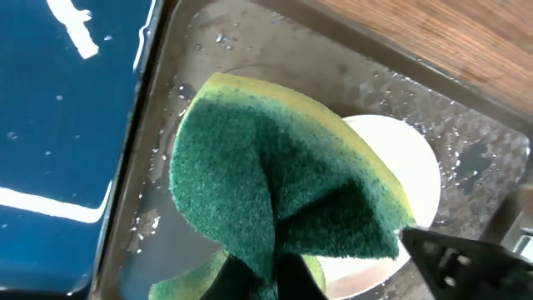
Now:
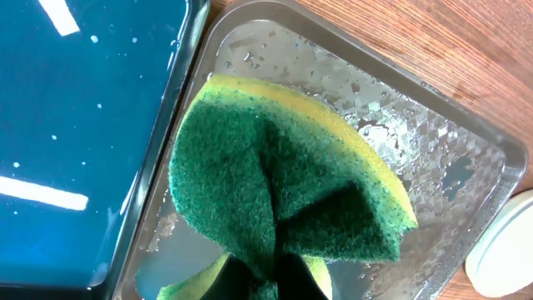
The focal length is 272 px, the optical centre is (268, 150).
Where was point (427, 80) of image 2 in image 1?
[427, 61]
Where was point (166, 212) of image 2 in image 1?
[145, 209]
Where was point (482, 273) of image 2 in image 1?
hidden
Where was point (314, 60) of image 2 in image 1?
[294, 39]
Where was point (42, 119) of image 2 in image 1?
[8, 110]
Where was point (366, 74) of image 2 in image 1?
[353, 52]
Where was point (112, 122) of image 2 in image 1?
[81, 111]
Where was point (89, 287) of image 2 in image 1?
[70, 293]
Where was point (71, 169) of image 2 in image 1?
[42, 162]
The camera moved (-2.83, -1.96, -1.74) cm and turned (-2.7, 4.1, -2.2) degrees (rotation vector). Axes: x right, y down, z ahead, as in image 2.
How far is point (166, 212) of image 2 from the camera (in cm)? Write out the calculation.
In image 1: (145, 209)
Lens distortion: small
With the camera's turn undone = (145, 209) rotated by (2.7, -4.1, 2.2) degrees = (120, 192)
Shift in x = 120 - 166 = -46 px
Pixels from centre = 120 - 268 = -148 px
Depth = (focal length · move right - pixels from centre · move ahead) / shift = (272 · (-2.83) - (-148) · (-1.74)) / (-46) = (-769.76 - 257.52) / (-46) = -1027.28 / (-46) = 22.3 cm
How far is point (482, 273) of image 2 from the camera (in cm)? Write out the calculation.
In image 1: hidden, so can't triangulate
Depth ≈ 39.3 cm
